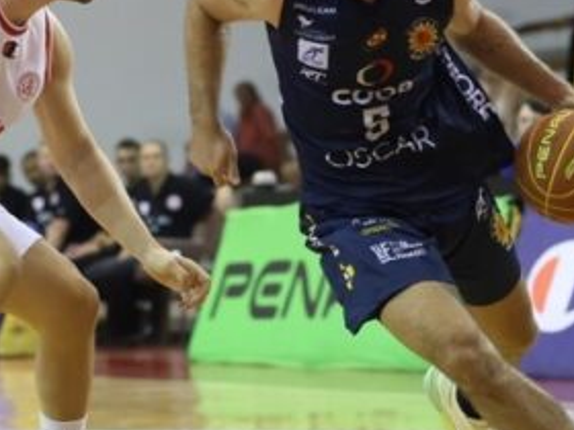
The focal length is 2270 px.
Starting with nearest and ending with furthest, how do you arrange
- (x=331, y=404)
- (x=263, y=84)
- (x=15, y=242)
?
(x=15, y=242) < (x=331, y=404) < (x=263, y=84)

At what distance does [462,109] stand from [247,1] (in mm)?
691

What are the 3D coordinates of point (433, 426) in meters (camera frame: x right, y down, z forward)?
(0.56, 0.81, 8.67)

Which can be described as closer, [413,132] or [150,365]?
[413,132]

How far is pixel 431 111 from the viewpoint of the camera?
237 inches

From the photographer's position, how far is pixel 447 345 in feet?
17.3

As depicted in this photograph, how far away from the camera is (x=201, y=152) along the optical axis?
222 inches

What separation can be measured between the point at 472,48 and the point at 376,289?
83cm

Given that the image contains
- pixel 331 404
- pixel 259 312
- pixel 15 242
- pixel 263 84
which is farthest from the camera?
pixel 263 84

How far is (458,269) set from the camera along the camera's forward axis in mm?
6049

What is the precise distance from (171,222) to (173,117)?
5637mm

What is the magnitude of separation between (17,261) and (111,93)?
16272 mm

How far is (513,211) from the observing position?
11698 mm

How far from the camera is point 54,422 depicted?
5592mm

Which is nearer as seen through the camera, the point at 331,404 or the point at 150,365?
the point at 331,404

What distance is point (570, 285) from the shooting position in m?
11.2

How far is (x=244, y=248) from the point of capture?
13506 mm

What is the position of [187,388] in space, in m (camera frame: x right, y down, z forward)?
(-0.49, 0.86, 11.28)

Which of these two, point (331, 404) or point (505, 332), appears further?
point (331, 404)

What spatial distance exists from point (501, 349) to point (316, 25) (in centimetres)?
114

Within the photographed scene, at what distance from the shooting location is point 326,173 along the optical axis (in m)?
5.97

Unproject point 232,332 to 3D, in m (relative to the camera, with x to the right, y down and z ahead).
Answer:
(-0.32, 0.69, 13.35)

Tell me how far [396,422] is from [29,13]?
3805 mm
